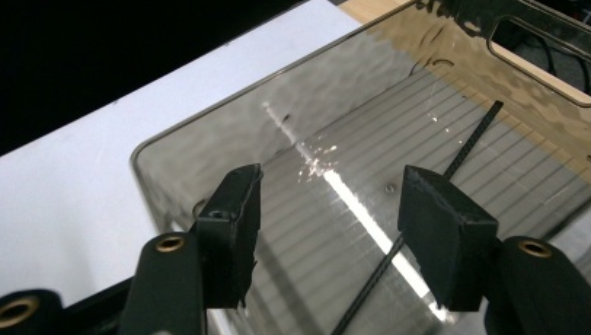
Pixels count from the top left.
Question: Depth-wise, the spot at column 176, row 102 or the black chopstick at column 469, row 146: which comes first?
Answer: Pretty sure it's the black chopstick at column 469, row 146.

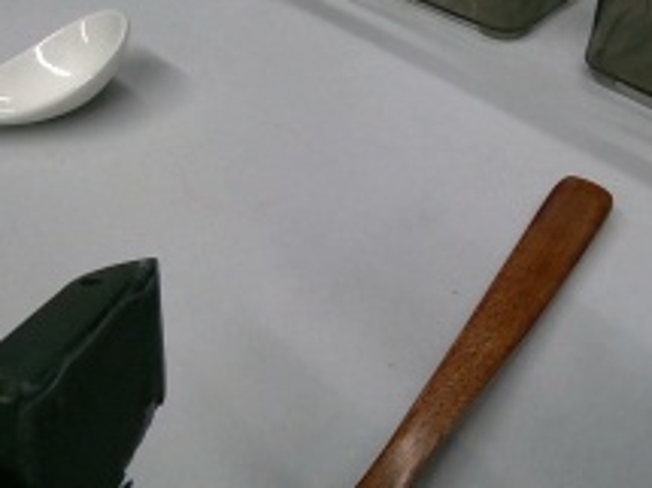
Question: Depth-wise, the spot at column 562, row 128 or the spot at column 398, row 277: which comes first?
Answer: Pretty sure it's the spot at column 398, row 277.

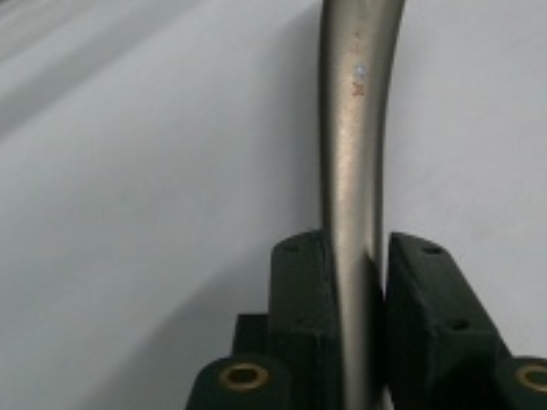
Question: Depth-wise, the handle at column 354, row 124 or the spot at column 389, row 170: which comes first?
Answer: Pretty sure it's the handle at column 354, row 124.

